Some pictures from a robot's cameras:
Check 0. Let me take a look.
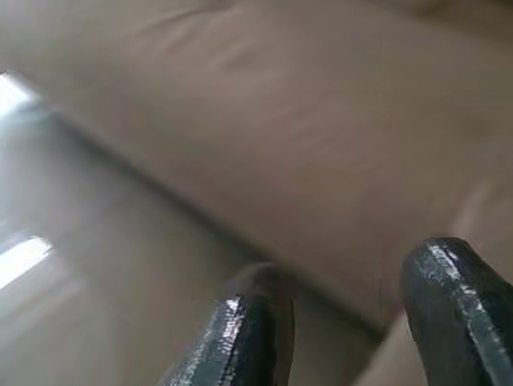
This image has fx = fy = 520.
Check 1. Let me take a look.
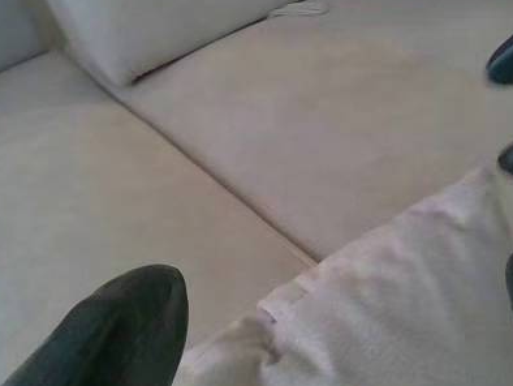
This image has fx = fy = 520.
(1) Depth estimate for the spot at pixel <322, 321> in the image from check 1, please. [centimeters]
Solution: roughly 23.1cm
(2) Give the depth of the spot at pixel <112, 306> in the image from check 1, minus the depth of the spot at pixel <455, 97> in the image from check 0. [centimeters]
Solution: -80.7cm
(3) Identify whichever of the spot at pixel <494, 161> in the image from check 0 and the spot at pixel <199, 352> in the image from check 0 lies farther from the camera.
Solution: the spot at pixel <494, 161> in the image from check 0
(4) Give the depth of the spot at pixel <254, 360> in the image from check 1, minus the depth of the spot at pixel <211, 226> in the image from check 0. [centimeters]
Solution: -84.3cm
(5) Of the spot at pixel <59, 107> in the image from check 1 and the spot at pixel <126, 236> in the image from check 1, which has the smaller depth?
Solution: the spot at pixel <126, 236> in the image from check 1
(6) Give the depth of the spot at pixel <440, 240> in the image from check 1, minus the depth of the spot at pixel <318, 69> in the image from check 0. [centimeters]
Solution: -65.5cm
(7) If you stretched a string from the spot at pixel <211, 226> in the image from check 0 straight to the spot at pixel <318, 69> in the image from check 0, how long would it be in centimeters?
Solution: roughly 37.9cm
